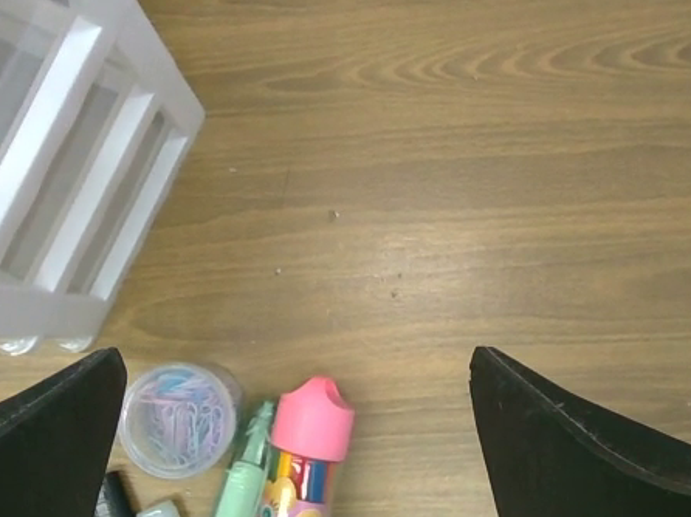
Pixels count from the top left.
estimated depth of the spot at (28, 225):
259 mm
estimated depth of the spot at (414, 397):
356 mm
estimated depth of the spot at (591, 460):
84 mm
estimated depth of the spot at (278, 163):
374 mm
